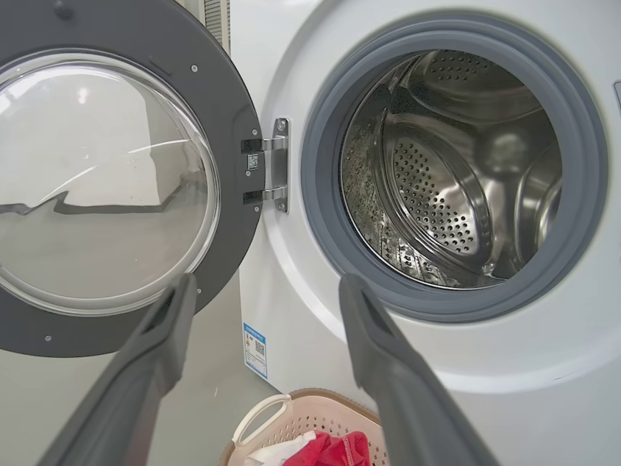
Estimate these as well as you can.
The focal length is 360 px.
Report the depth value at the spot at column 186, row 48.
About 38.5 centimetres from the camera.
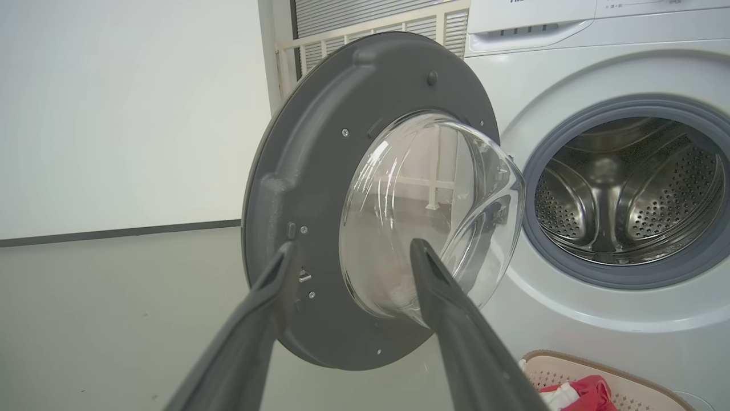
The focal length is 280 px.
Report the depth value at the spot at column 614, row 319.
About 49.7 centimetres from the camera.
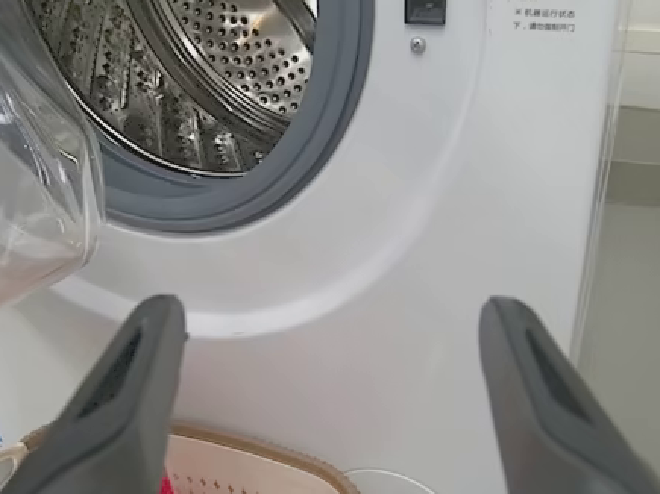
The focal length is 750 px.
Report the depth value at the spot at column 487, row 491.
About 49.9 centimetres from the camera.
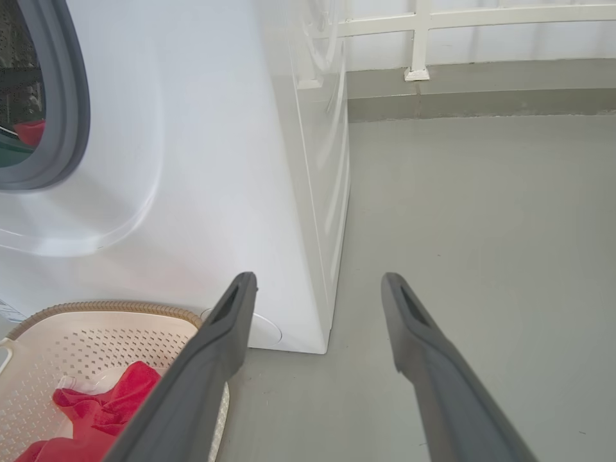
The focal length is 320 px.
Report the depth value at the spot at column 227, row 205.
About 23.8 centimetres from the camera.
